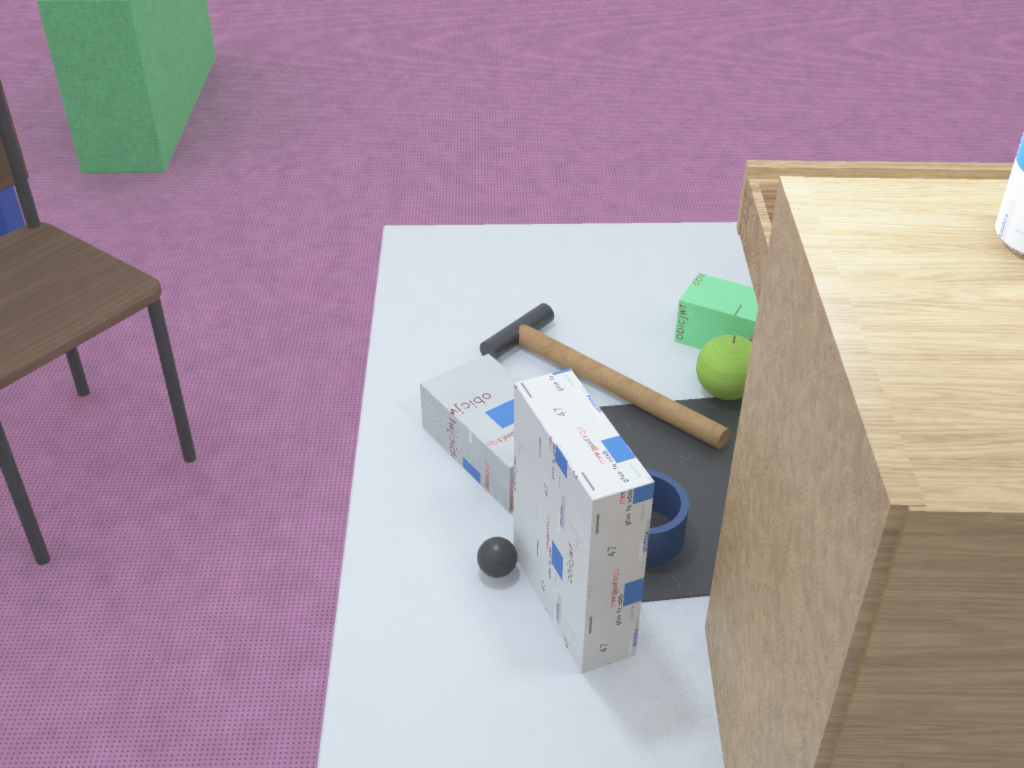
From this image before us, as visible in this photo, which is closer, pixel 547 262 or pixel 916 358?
pixel 916 358

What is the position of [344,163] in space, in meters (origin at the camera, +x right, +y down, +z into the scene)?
(-0.530, -0.697, 3.618)

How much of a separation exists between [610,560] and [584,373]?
42.6 centimetres

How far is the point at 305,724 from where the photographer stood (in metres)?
2.004

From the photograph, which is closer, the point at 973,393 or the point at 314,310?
the point at 973,393

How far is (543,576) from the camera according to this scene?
3.505ft

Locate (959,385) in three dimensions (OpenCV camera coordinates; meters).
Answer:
(0.235, 0.001, 0.601)

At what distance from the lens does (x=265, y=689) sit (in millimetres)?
2062

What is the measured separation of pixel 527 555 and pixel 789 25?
3.921 meters

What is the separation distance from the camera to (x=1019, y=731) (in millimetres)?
633

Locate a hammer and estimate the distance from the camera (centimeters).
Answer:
(600, 374), 133.2 centimeters

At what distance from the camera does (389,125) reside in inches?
150.68

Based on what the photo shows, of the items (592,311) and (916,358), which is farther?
(592,311)

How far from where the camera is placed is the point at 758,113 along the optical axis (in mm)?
3905

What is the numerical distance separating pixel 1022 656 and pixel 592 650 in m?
0.475

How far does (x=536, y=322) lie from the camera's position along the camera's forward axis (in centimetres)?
141.5

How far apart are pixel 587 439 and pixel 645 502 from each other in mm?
72

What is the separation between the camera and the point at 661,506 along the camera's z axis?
1.178 metres
